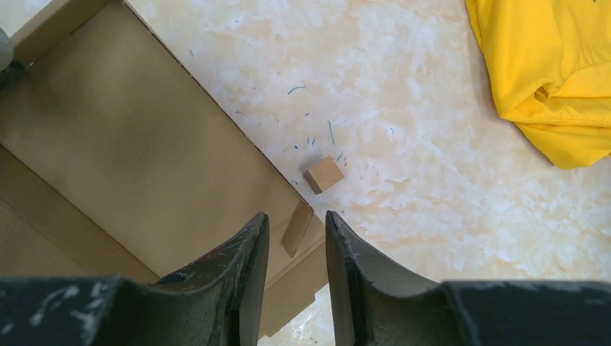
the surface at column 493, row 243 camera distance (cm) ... 33
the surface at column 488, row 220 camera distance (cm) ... 33
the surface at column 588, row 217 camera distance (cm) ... 36
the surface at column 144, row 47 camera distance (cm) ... 20
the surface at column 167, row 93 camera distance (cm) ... 22
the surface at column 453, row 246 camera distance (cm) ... 32
